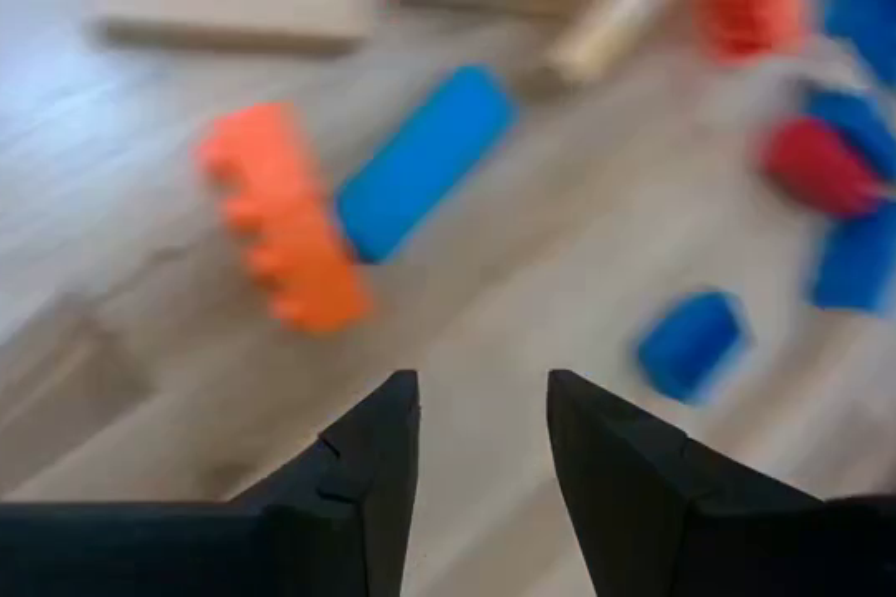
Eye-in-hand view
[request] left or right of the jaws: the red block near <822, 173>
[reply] right
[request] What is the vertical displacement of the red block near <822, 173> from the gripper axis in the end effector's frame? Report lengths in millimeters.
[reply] up: 26
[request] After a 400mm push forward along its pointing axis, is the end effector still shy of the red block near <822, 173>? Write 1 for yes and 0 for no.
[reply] 0
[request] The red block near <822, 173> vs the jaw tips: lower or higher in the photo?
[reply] higher
